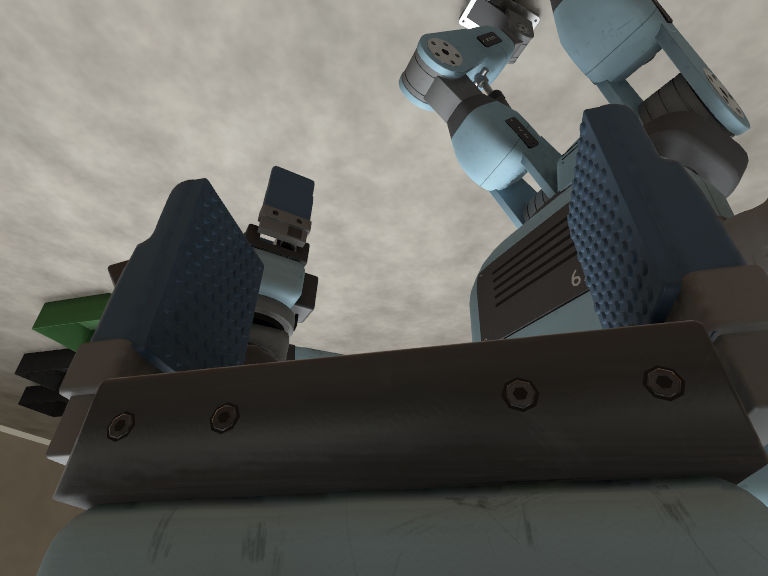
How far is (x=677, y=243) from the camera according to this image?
7.8 cm

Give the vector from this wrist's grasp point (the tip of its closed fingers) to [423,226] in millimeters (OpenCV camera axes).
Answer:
(194, -282, 2162)

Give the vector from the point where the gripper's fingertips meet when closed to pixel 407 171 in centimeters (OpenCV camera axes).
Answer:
(9.8, -48.0, 186.2)

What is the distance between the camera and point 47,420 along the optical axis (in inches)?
215.54

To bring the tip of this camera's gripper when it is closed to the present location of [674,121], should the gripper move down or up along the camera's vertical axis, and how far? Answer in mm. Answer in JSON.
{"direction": "up", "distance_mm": 237}

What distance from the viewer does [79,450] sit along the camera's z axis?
71 mm

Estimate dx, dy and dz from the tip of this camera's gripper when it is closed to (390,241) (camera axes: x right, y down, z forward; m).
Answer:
(0.031, -0.218, 2.271)

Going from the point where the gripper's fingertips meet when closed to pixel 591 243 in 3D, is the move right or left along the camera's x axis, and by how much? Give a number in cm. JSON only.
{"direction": "right", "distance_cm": 4.7}

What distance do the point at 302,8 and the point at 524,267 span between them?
4.036ft

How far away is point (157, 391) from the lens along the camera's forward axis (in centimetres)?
7.5

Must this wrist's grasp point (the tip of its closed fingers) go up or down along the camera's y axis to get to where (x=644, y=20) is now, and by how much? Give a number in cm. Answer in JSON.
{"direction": "up", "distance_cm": 40.8}

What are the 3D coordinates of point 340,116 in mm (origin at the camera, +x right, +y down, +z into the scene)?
(-167, -660, 1769)

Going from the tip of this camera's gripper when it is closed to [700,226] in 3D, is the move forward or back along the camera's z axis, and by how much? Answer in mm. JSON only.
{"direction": "back", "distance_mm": 50}

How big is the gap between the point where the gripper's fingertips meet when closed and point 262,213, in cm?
25.5

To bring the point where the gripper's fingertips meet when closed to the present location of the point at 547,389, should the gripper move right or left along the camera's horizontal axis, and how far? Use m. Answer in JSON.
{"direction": "right", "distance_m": 0.019}

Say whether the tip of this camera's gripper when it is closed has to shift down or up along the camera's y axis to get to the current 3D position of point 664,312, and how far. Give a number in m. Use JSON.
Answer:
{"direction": "down", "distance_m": 0.029}

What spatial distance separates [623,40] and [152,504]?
93.6cm

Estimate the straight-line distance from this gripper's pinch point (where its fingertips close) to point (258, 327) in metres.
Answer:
0.264

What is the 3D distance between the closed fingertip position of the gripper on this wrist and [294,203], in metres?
0.270
